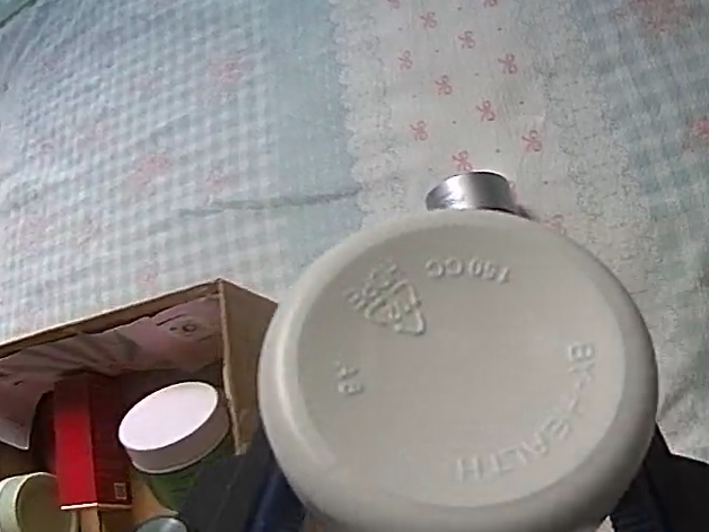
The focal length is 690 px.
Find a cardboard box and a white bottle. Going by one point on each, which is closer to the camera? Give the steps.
Cardboard box: at (89, 358), depth ≈ 46.0 cm
White bottle: at (456, 415), depth ≈ 7.9 cm
Depths: 7.9 < 46.0
Answer: white bottle
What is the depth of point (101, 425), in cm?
46.2
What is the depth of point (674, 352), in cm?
36.6
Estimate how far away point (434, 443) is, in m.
0.077
